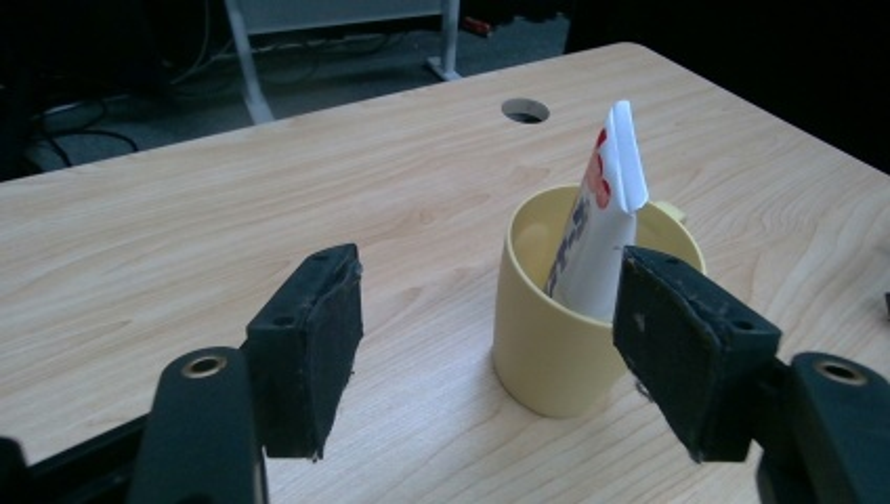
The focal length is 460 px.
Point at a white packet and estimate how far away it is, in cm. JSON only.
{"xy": [613, 194], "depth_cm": 13.7}
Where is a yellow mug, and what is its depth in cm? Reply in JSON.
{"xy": [561, 366], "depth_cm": 20.1}
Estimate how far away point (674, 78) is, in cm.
53.7
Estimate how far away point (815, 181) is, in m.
0.415
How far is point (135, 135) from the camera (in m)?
1.417
